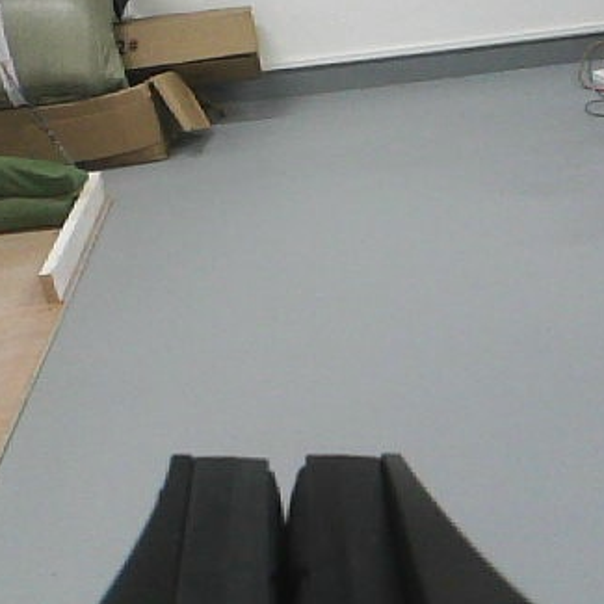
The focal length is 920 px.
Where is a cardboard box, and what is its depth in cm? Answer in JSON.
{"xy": [209, 47], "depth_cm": 306.6}
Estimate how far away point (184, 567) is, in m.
0.110
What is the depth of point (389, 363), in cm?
178.6
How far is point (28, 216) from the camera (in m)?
2.509
